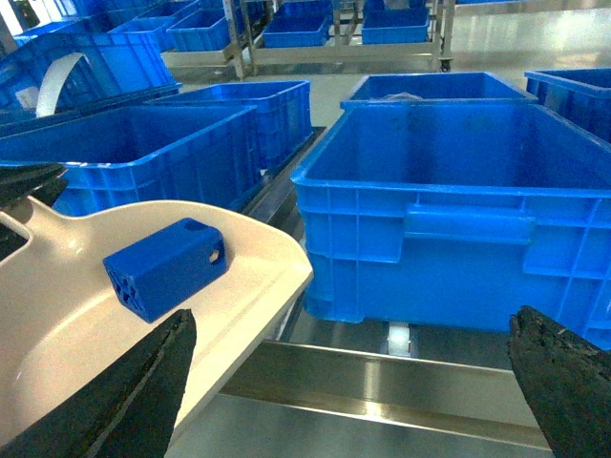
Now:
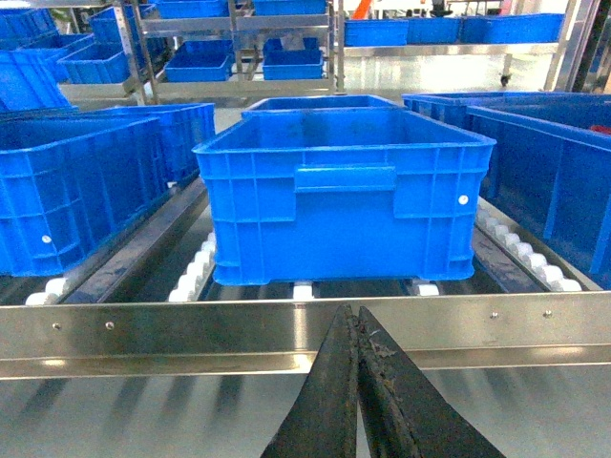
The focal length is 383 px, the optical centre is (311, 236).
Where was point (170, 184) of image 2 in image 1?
[263, 172]
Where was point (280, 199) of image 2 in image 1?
[384, 239]
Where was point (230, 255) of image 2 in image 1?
[323, 288]
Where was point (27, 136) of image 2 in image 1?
[136, 122]
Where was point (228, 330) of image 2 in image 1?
[316, 374]
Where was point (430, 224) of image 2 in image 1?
[569, 284]
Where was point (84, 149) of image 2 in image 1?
[183, 153]
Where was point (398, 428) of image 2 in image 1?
on the gripper
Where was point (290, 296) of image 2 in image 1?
[383, 338]
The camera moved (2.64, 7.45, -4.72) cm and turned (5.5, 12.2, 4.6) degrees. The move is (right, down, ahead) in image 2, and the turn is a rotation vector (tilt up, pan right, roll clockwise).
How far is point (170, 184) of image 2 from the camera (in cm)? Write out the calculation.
Same point in image 1: (263, 172)
Lens distortion: small
Corrected for the turn = (263, 172) rotated by (-5.5, -12.2, -4.6) degrees = (174, 215)
Shift in y = 215 − 184 = 31 px
Pixels from centre = 215 − 236 = -21 px
Depth = (focal length × move down − pixels from centre × move ahead) / shift = (383 × 7.45 − (-21) × (-4.72)) / 31 = (2853.35 − 99.12) / 31 = 2754.23 / 31 = 88.8 cm
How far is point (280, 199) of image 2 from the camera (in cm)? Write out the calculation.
Same point in image 1: (384, 239)
Lens distortion: small
Corrected for the turn = (384, 239) rotated by (-5.5, -12.2, -4.6) degrees = (303, 273)
Shift in y = 273 − 199 = 74 px
Pixels from centre = 273 − 236 = 37 px
Depth = (focal length × move down − pixels from centre × move ahead) / shift = (383 × 7.45 − 37 × (-4.72)) / 74 = (2853.35 − (-174.64)) / 74 = 3027.99 / 74 = 40.9 cm
